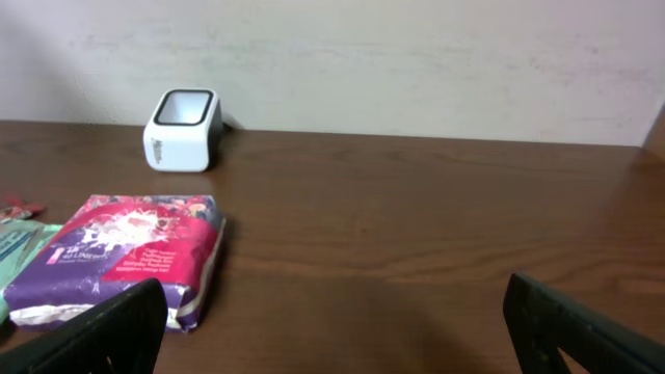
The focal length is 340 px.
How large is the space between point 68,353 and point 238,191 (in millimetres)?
386

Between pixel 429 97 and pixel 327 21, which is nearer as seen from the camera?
pixel 327 21

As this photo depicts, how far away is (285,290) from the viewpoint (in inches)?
12.05

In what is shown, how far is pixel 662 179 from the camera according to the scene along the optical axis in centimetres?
50.9

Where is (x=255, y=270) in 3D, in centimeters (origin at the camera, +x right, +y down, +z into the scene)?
(-7.2, 8.2, 32.5)

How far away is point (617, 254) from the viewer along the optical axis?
1.184ft

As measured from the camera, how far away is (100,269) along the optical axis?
0.796ft

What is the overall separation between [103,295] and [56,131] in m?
0.515

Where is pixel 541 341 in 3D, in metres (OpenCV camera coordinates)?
(0.053, 0.039, 0.083)

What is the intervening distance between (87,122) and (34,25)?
0.163 metres

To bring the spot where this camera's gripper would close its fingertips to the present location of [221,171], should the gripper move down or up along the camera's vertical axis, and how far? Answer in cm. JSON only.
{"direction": "up", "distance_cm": 5.5}

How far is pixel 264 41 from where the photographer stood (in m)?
0.534

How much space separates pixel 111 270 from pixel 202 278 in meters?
0.063

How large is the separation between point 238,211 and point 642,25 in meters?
0.664

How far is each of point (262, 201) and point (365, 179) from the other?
0.149 m

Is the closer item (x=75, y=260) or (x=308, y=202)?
(x=75, y=260)

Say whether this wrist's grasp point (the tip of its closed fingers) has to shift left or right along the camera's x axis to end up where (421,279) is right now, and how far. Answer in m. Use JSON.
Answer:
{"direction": "right", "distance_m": 0.088}

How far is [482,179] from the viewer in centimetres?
49.1

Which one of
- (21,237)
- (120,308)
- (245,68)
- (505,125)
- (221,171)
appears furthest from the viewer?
(505,125)

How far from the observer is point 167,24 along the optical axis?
52.4 centimetres

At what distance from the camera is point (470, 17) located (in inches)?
20.19

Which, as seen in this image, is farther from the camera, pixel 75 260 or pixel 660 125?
pixel 660 125

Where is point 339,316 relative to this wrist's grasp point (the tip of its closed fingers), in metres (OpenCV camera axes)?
(0.008, 0.075, 0.189)

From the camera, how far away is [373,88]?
57.1cm

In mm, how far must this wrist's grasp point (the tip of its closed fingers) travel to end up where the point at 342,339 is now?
192

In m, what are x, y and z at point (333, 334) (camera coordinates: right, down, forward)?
(0.003, 0.119, 0.269)

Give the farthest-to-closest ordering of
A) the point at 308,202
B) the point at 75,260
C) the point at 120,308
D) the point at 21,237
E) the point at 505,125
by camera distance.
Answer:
the point at 505,125 → the point at 308,202 → the point at 21,237 → the point at 75,260 → the point at 120,308
